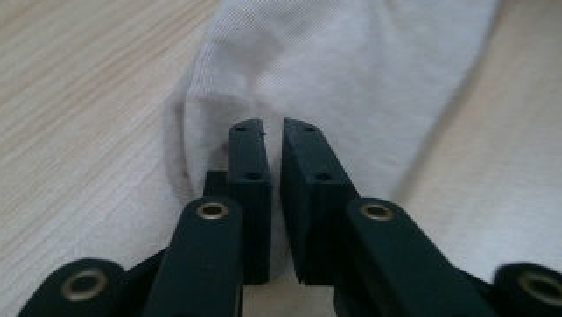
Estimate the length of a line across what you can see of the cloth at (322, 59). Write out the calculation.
True size: about 9.9 cm
Edge pixels: (194, 61), (476, 58)
Size in pixels = sqrt((476 - 194)^2 + (61 - 58)^2) = 282 px
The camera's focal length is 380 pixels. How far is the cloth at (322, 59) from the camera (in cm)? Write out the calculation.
Depth = focal length * true size / size in pixels = 380 * 9.9 / 282 = 13.3 cm
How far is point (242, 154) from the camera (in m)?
0.09
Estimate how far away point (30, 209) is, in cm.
12.5
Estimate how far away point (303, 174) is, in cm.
7.9
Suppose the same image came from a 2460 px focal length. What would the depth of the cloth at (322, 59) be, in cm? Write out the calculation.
Depth = focal length * true size / size in pixels = 2460 * 9.9 / 282 = 86.4 cm
